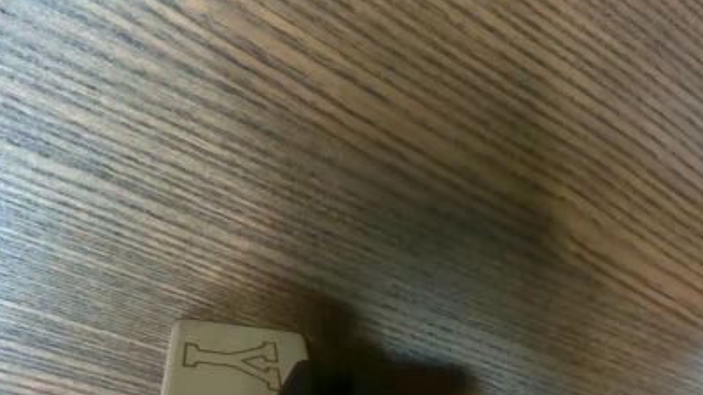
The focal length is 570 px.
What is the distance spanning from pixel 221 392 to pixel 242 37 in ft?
0.221

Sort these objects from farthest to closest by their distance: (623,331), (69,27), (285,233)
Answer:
(623,331) > (285,233) > (69,27)

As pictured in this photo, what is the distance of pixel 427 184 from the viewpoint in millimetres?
126

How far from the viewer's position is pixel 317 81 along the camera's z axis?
0.114 metres

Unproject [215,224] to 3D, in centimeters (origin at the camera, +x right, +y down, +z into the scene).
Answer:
(-2.9, 0.6, 12.0)

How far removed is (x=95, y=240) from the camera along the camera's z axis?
4.55 inches

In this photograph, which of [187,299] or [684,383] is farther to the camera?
[684,383]

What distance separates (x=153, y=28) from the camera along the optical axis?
4.12 inches

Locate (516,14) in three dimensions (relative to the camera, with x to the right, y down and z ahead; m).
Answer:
(0.034, -0.038, 0.117)

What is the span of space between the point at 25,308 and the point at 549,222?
118mm

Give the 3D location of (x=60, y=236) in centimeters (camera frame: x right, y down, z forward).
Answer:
(-5.9, 0.8, 11.4)

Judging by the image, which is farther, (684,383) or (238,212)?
(684,383)

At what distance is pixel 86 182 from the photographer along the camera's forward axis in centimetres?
11.1

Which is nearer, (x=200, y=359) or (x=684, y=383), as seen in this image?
(x=200, y=359)

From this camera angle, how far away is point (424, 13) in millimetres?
114

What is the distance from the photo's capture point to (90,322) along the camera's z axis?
0.398 ft

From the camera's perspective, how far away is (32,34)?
0.331ft

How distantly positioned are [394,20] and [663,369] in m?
0.123

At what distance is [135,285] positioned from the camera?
0.121m

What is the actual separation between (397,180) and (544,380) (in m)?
0.072

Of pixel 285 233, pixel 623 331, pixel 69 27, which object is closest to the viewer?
pixel 69 27

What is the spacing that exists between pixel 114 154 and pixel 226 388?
0.165ft

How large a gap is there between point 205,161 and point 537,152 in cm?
7.3
